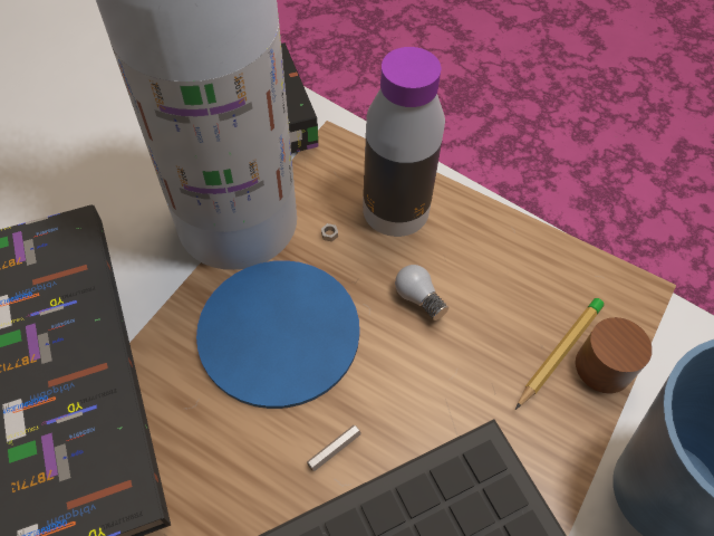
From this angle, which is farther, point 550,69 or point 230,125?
point 550,69

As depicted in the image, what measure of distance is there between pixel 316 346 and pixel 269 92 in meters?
0.144

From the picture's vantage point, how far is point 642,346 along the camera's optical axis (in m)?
0.364

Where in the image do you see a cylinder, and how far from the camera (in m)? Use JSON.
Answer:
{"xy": [613, 355], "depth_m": 0.361}

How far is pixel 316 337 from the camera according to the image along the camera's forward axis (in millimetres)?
391

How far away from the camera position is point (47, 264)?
399 millimetres

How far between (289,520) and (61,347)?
0.154m

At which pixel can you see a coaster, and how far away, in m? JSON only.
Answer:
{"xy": [278, 334], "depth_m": 0.392}

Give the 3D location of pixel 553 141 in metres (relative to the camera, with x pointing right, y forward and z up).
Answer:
(0.432, 1.515, 0.278)

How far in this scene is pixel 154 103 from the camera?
1.011ft

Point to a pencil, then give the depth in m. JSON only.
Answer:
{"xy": [560, 351], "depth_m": 0.387}

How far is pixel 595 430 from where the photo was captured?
36.9cm

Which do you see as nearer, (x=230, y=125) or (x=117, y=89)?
(x=230, y=125)

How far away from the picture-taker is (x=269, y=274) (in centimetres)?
41.3

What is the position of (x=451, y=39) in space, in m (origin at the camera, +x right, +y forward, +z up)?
(0.231, 1.688, 0.558)

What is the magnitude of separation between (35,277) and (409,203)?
0.220 meters

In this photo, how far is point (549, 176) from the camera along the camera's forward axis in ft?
4.791

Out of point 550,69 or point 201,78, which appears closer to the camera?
point 201,78

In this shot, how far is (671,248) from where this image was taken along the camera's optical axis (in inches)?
53.85

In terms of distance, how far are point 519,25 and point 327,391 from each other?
1.561m
